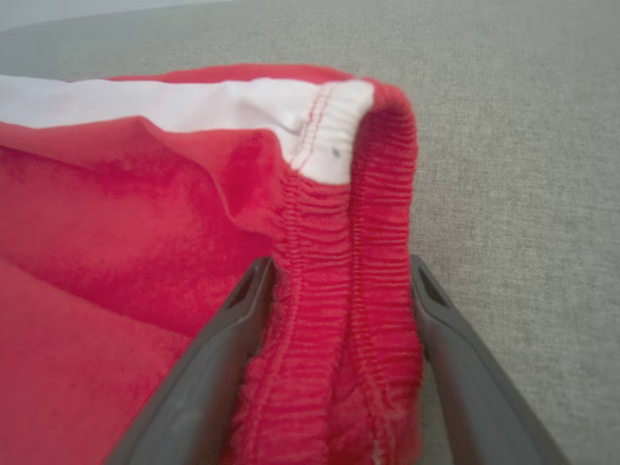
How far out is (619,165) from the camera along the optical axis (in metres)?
0.107

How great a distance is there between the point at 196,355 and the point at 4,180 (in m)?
0.165

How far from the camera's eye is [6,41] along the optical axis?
1.189 feet

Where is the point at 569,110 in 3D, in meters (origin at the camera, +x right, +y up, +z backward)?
(0.114, 0.054, -0.128)

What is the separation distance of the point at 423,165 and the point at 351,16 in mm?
163

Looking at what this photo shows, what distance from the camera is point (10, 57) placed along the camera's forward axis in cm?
31.1

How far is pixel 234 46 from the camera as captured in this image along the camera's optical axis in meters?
0.222

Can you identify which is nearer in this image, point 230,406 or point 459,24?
point 230,406

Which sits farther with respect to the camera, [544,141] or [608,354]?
[544,141]

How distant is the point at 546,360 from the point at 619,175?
8.0 centimetres

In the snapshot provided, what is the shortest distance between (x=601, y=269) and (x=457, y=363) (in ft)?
0.213

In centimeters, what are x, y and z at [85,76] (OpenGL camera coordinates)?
(-14.9, 10.4, -23.2)

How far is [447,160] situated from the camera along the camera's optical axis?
0.125m

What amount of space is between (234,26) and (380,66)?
134 millimetres

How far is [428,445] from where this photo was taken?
0.076 metres

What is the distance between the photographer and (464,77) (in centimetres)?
15.6

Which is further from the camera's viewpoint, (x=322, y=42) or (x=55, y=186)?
(x=322, y=42)

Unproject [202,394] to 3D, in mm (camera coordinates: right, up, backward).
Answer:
(-22, -33, -65)

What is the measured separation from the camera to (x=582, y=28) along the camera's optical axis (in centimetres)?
17.3

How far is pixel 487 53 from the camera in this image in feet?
0.549

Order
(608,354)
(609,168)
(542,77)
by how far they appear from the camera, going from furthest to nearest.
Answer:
1. (542,77)
2. (609,168)
3. (608,354)

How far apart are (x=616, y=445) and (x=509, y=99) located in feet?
0.454

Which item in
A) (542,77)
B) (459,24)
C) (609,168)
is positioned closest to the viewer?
(609,168)
